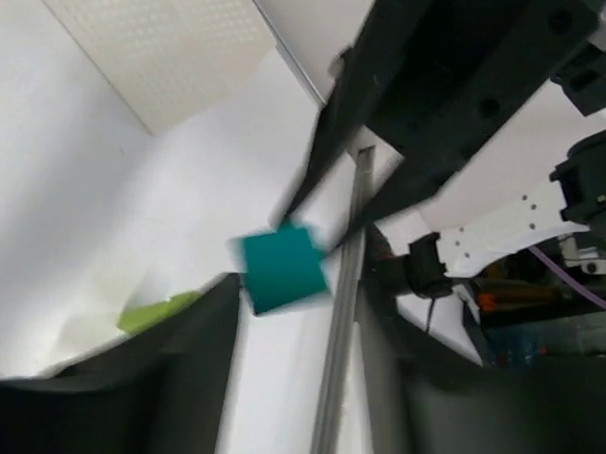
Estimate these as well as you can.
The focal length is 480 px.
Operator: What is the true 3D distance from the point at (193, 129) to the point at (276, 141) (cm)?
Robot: Roughly 15.3 centimetres.
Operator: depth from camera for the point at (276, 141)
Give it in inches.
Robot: Roughly 24.7 inches.
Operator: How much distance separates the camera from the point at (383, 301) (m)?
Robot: Roughly 0.118 metres.
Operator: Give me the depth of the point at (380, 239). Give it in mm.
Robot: Roughly 804 millimetres.
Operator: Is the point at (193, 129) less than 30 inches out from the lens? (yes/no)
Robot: Yes.
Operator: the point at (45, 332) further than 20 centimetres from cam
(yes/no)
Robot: Yes.
